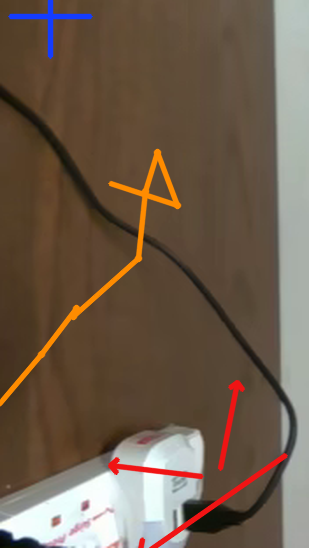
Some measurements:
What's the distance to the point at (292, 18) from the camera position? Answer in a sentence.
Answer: Its depth is about 0.593 m.
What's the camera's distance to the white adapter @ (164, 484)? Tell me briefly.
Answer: 0.327 m from the camera.
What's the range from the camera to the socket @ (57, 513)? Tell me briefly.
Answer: 0.302 m or so.
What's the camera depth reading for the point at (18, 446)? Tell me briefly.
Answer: About 0.317 m from the camera.
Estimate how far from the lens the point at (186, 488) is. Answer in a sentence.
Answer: The depth is 0.341 m.
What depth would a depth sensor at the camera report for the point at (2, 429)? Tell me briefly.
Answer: About 0.309 m from the camera.
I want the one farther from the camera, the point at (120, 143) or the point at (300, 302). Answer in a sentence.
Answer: The farther one is the point at (300, 302).
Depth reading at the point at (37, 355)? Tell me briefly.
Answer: 0.328 m from the camera.
